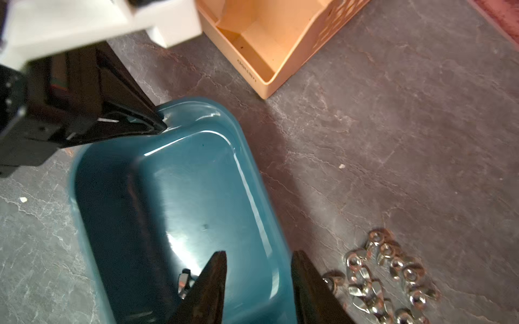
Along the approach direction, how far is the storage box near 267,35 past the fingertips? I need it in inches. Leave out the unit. 8.5
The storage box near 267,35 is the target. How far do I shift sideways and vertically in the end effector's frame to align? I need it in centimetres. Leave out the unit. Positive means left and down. -1.2, -11.7
